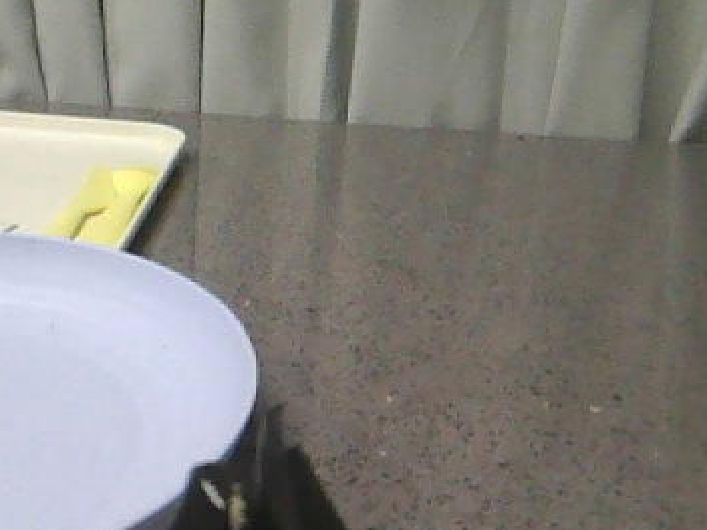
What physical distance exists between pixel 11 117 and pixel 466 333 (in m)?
0.37

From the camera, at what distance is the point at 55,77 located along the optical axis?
2.460 ft

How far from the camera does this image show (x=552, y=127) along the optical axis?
764 mm

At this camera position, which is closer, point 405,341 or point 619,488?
point 619,488

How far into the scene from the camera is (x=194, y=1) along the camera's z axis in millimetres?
728

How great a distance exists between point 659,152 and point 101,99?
0.41 metres

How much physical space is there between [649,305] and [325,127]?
0.33m

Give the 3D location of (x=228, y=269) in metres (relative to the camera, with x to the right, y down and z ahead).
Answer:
(-0.059, 0.002, 0.466)

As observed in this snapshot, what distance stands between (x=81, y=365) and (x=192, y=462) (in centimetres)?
9.1

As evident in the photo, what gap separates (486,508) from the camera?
0.31 metres

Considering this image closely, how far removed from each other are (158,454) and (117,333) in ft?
0.26

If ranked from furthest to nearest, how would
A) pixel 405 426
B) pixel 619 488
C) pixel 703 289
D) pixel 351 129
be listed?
pixel 351 129
pixel 703 289
pixel 405 426
pixel 619 488

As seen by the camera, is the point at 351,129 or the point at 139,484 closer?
the point at 139,484

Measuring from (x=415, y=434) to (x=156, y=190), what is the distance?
245 mm

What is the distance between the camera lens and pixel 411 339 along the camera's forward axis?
41.2 centimetres

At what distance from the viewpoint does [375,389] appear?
369mm

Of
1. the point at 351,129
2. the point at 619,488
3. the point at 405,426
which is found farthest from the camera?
the point at 351,129

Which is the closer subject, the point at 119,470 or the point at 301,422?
the point at 119,470

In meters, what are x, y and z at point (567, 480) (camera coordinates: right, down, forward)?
(0.067, 0.068, 0.326)

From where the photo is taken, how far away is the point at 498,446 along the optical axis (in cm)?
34.1

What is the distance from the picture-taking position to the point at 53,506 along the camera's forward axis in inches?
10.81

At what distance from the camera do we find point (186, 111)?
0.76 m

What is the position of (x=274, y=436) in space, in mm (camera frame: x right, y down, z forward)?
(-26, 57, 330)
